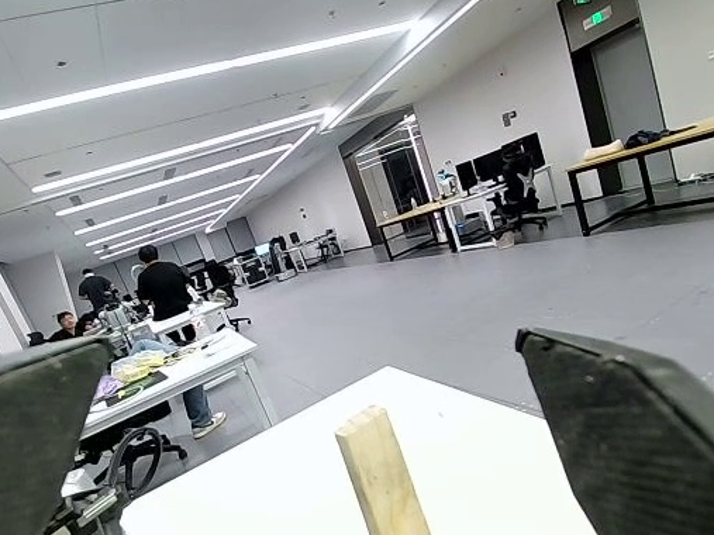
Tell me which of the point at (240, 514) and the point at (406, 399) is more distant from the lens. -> The point at (406, 399)
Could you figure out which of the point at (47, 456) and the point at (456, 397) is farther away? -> The point at (456, 397)
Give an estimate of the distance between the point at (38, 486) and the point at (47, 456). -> 0.5 cm
